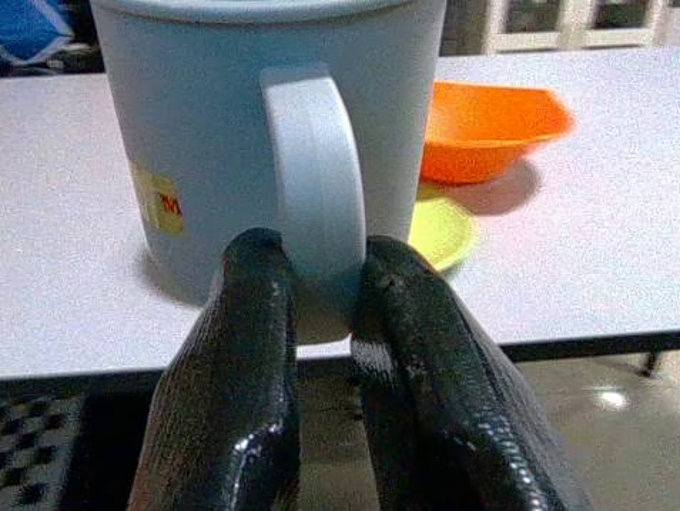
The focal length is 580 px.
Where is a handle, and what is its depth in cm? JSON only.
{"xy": [317, 160], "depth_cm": 8.4}
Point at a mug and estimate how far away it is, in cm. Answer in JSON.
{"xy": [268, 37], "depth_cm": 9.5}
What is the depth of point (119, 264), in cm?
39.7
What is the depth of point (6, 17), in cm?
98.4
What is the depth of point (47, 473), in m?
0.798
